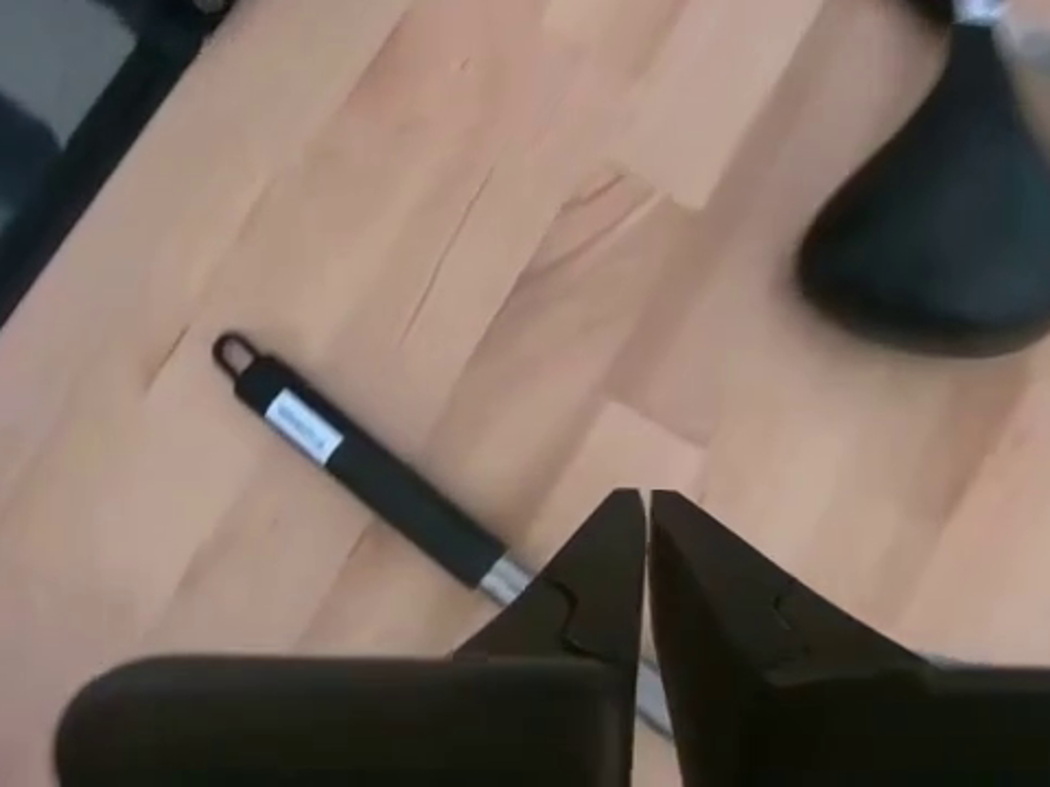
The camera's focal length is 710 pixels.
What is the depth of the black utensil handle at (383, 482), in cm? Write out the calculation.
Real span ≈ 12.8 cm
Edges: (217, 344), (489, 570)
Span in pixels = √((489 - 217)² + (570 - 344)²) = 354 px
Depth = focal length · real span / span in pixels = 710 · 12.8 / 354 = 25.7 cm
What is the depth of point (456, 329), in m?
0.260
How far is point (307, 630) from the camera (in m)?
0.246
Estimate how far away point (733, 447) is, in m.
0.262
